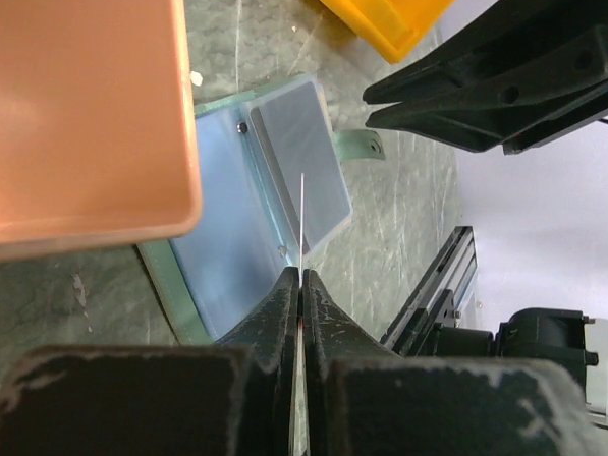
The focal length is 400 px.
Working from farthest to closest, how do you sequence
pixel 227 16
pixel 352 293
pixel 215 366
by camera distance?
1. pixel 352 293
2. pixel 227 16
3. pixel 215 366

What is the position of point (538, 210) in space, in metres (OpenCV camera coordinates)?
(0.360, -0.027, 0.606)

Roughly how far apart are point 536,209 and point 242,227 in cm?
56.5

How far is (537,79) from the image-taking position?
18.1cm

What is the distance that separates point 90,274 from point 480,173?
0.615m

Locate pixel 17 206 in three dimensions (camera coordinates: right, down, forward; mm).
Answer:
(-80, -6, 110)

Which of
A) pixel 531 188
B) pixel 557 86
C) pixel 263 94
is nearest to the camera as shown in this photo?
pixel 557 86

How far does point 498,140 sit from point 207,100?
6.73 inches

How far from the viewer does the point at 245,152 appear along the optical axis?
0.652 ft

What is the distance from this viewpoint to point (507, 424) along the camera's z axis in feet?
0.116

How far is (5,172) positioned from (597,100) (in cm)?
24.1

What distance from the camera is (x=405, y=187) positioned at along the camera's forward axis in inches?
16.18

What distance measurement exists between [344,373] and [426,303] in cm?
45.0

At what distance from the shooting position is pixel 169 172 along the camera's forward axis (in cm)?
7.3

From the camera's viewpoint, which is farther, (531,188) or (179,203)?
(531,188)

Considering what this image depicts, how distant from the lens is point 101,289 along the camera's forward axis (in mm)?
144

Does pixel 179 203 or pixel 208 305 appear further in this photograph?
pixel 208 305

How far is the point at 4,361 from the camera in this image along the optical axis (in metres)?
0.118

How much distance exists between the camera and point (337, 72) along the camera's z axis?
0.972 ft

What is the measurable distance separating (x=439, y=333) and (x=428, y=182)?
0.175 m

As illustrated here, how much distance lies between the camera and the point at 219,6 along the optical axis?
0.198 meters

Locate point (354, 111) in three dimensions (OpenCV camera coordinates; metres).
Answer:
(0.040, -0.093, 0.317)

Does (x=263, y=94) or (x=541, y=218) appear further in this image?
(x=541, y=218)
